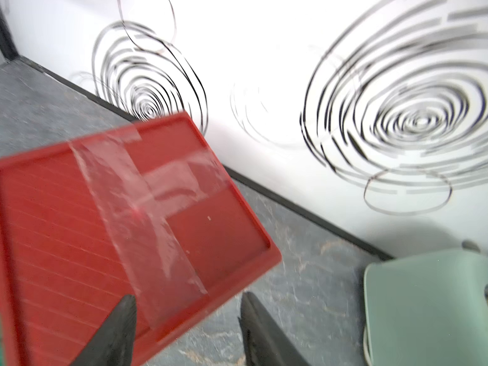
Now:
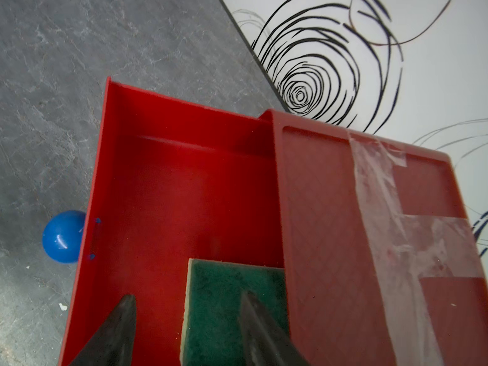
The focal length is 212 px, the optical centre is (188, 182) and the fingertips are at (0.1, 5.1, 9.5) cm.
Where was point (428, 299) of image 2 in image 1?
[176, 229]
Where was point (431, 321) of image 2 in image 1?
[180, 246]
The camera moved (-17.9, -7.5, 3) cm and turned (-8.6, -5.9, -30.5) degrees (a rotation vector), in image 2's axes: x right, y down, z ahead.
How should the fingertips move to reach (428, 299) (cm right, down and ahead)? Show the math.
Match in image 1: (176, 229)
Lens distortion: small
Corrected for the turn = (176, 229) rotated by (8.6, 5.9, 30.5) degrees = (183, 191)
Disparity in x = 183 - 428 = -245 px
Pixels from centre = 183 - 188 = -5 px
Depth = (focal length * move right - pixels from centre * move ahead) / disparity = (212 * (-17.9) - (-5) * 3) / (-245) = (-3794.8 - (-15)) / (-245) = -3779.8 / (-245) = 15.4 cm
Right of the camera ≈ 17.5 cm
Down from the camera ≈ 8.0 cm
From the fingertips = (right, down, depth) - fingertips = (17.5, 8.0, 15.4) - (0.1, 5.1, 9.5) = (17.4, 2.9, 5.9) cm
Between the fingers? no
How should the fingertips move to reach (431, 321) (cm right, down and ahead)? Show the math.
Match in image 1: (180, 246)
Lens distortion: small
Corrected for the turn = (180, 246) rotated by (8.6, 5.9, 30.5) degrees = (179, 207)
Disparity in x = 179 - 431 = -252 px
Pixels from centre = 179 - 188 = -9 px
Depth = (focal length * move right - pixels from centre * move ahead) / disparity = (212 * (-17.9) - (-9) * 3) / (-252) = (-3794.8 - (-27)) / (-252) = -3767.8 / (-252) = 15.0 cm
Right of the camera ≈ 17.2 cm
Down from the camera ≈ 9.2 cm
From the fingertips = (right, down, depth) - fingertips = (17.2, 9.2, 15.0) - (0.1, 5.1, 9.5) = (17.1, 4.1, 5.5) cm
Between the fingers? no
